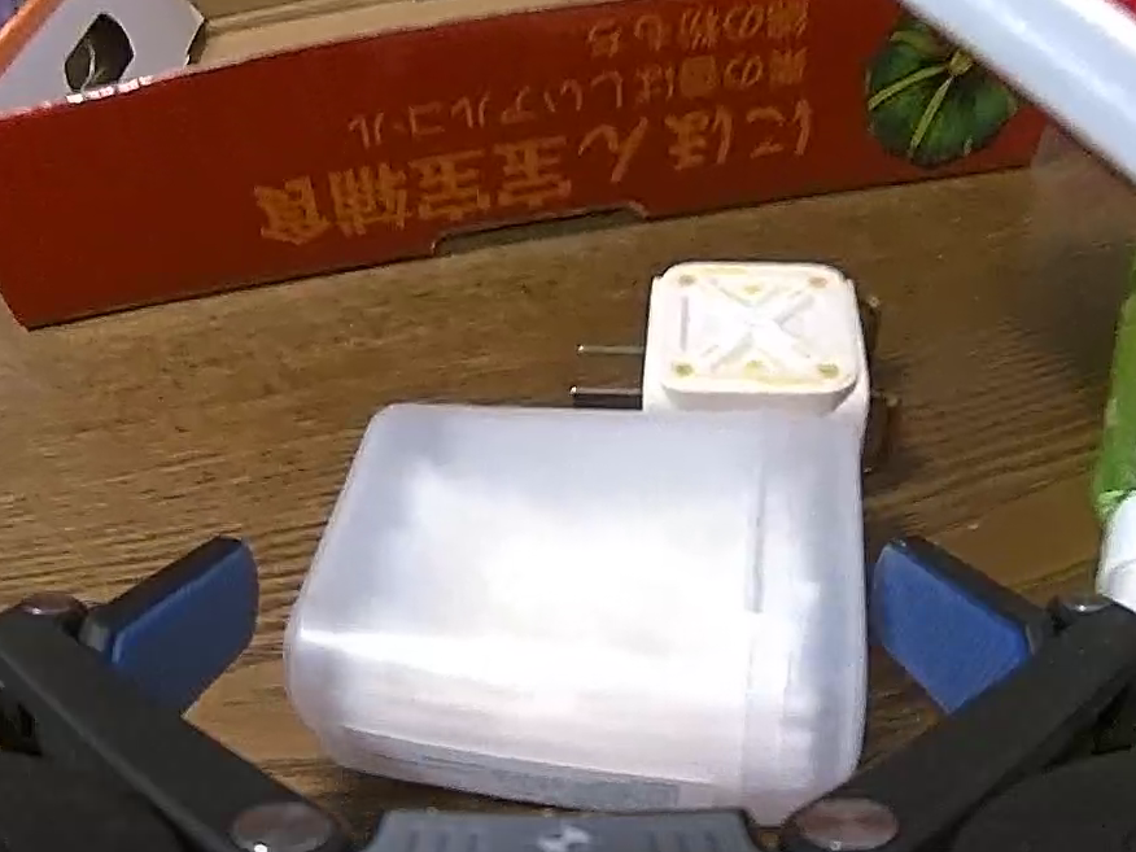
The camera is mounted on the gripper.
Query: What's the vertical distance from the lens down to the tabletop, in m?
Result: 0.155
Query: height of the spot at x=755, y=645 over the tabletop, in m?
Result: 0.038
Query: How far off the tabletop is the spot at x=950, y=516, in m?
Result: 0.000
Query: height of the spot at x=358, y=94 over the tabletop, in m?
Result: 0.054
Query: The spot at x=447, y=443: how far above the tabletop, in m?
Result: 0.041
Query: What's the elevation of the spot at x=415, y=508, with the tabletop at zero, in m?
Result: 0.041
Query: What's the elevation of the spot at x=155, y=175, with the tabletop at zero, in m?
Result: 0.043
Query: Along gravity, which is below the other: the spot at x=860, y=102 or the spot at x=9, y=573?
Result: spot at x=9, y=573
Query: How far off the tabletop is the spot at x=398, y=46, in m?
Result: 0.066
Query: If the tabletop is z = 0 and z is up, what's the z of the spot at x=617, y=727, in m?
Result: 0.032
